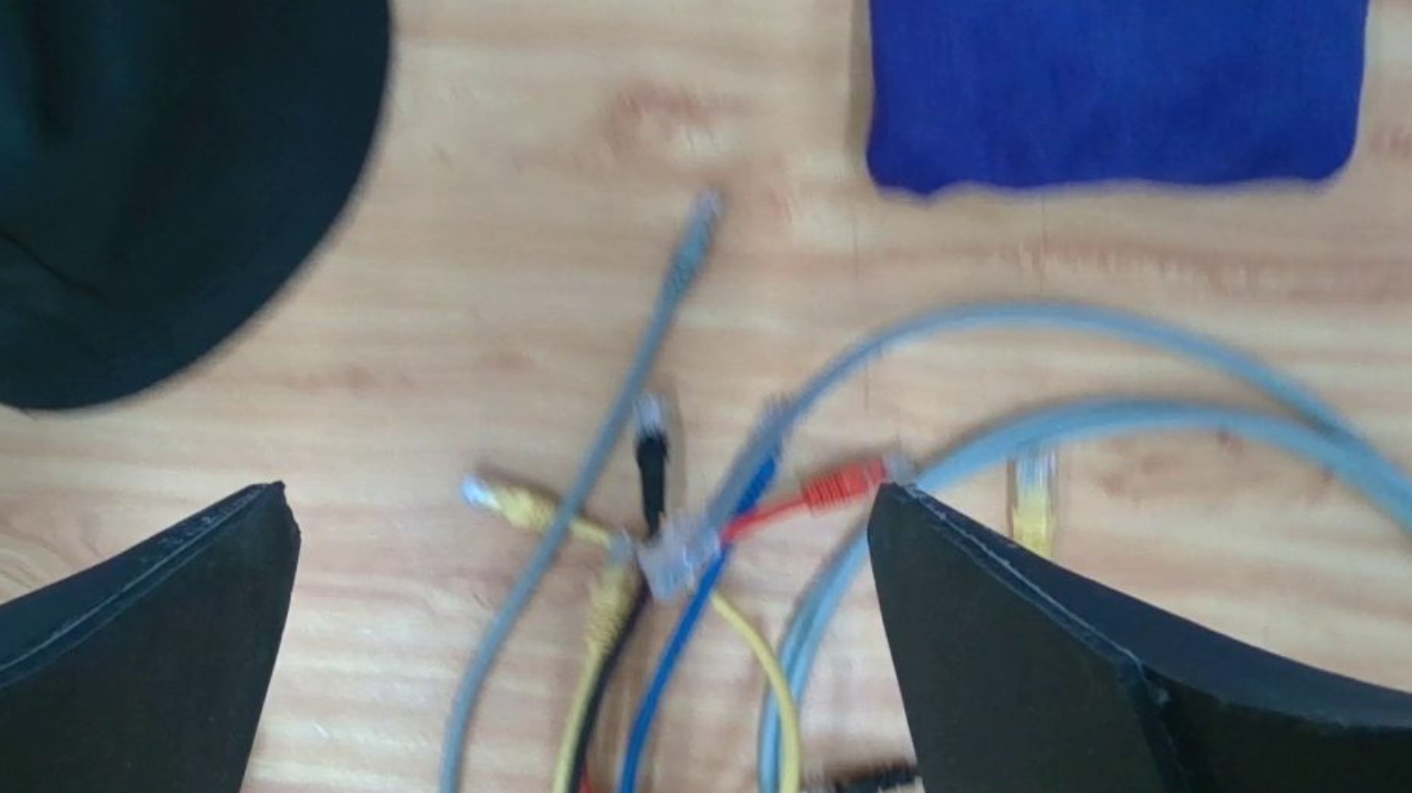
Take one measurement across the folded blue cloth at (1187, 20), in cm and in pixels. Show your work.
Actual size ≈ 17.2 cm
Edges: (869, 20), (1366, 20)
Size in the image = 1366 - 869 = 497 px
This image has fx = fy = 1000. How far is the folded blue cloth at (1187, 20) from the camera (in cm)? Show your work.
Distance from the camera = focal length × actual size / size in the image = 1000 × 17.2 / 497 = 34.6 cm
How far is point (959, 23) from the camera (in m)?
0.360
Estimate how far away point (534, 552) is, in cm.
40.1
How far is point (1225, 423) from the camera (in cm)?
36.9
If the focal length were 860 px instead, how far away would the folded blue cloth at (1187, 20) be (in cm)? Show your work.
Distance from the camera = focal length × actual size / size in the image = 860 × 17.2 / 497 = 29.8 cm
